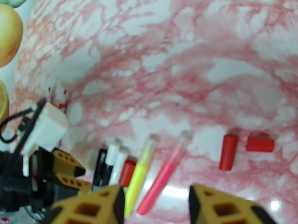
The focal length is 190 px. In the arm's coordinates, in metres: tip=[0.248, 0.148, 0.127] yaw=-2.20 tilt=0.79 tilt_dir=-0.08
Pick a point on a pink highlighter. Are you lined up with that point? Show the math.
Pink highlighter: pixel (162, 177)
Where the gripper would land if lowered straight down: (211, 161)
Offset right in the picture ≈ -0.058 m
Offset up in the picture ≈ -0.019 m
Picture right, in the arm's axes = (cos(yaw), sin(yaw)) = (cos(-2.20), sin(-2.20)) = (-0.589, -0.808)
Picture up, in the arm's axes = (-sin(yaw), cos(yaw)) = (0.808, -0.589)
Move = offset right * picture right + offset up * picture up = -0.058 * (-0.589, -0.808) + (-0.019) * (0.808, -0.589) = (0.019, 0.058) m
Target = tip + move = (0.248, 0.148) + (0.019, 0.058) = (0.267, 0.206) m
Distance to move = sqrt(0.019^2 + 0.058^2) = 0.061 m
Lined up (within 0.02 m)? 0.061 >= 0.02, so no
